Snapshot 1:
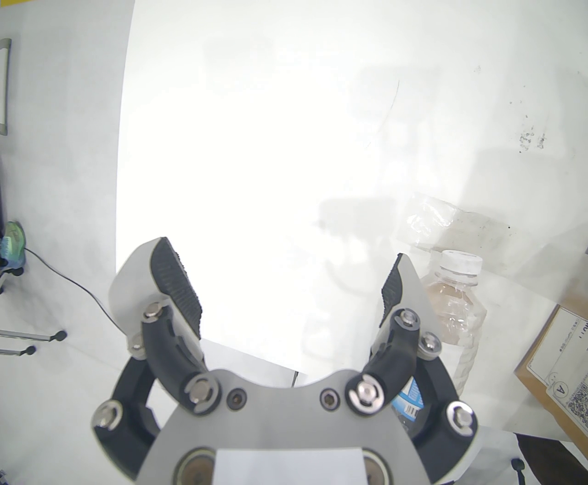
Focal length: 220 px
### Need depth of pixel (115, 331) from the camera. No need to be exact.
1161 millimeters.

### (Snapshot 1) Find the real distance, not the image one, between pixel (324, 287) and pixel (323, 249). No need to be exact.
43 millimeters.

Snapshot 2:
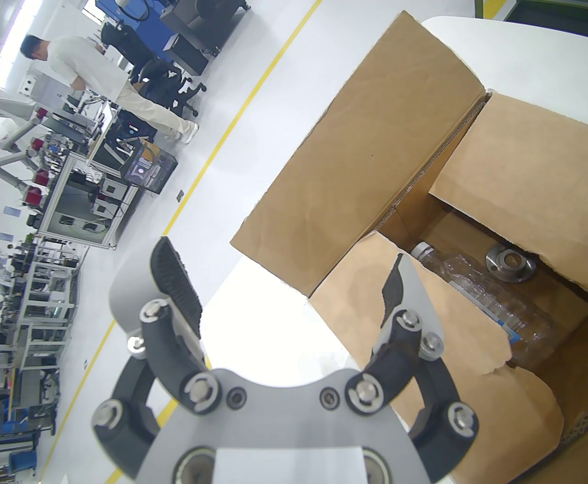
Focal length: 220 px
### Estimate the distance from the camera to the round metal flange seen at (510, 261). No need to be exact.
273 millimeters.

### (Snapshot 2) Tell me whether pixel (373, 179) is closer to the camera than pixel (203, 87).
Yes.

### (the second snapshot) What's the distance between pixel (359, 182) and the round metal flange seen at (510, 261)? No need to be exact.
240 millimeters.

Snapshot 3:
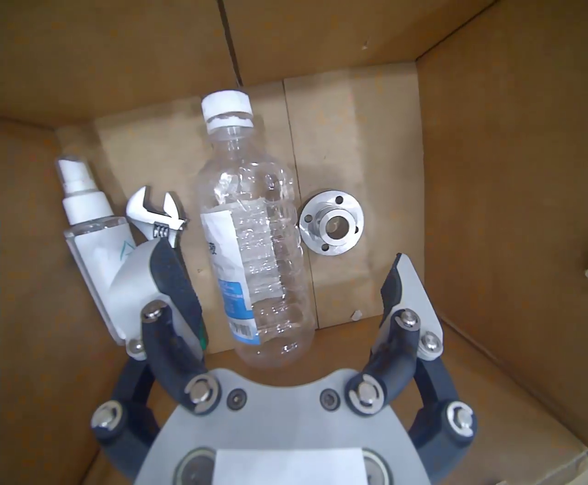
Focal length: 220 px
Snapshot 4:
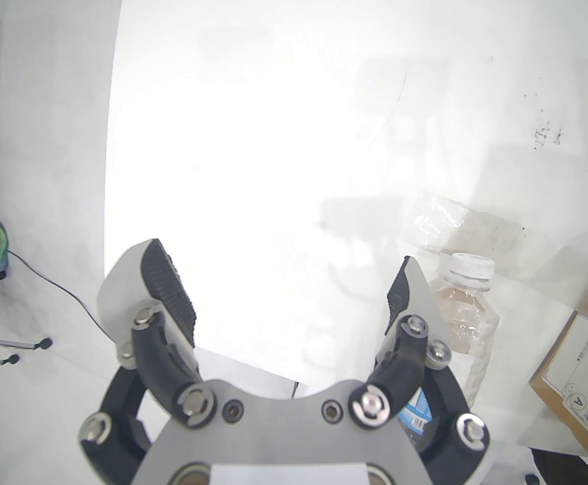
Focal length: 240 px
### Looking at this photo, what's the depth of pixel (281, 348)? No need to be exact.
266 millimeters.

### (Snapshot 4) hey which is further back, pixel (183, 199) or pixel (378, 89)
Pixel (183, 199).

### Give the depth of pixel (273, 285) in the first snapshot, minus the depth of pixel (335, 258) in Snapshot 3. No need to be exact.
53 millimeters.

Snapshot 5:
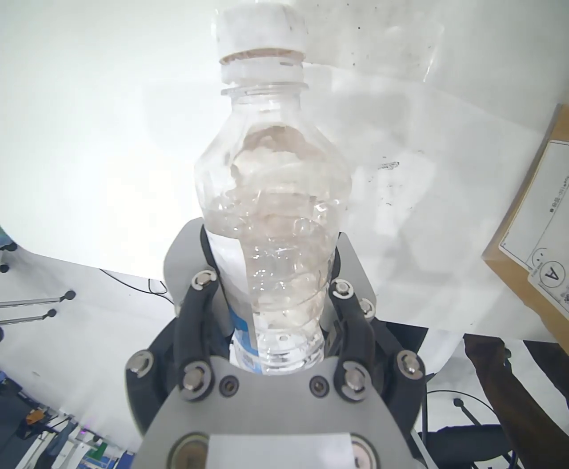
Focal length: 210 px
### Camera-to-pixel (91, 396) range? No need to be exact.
2273 millimeters.

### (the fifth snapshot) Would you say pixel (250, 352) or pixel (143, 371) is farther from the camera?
Pixel (250, 352).

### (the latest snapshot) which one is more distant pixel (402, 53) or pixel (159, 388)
Pixel (402, 53).

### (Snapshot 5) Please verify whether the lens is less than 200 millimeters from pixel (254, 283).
Yes.

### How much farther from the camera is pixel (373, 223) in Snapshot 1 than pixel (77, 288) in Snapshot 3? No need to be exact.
66 millimeters.

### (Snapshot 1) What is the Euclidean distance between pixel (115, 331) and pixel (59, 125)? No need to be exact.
1097 millimeters.

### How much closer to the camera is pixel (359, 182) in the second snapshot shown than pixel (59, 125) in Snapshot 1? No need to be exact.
732 millimeters.

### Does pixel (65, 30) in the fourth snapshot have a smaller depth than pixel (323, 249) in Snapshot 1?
No.

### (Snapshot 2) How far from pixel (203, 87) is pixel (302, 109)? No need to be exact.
1759 millimeters.

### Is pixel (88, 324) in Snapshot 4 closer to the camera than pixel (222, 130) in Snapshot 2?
Yes.

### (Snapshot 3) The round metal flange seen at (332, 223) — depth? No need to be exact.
190 millimeters.

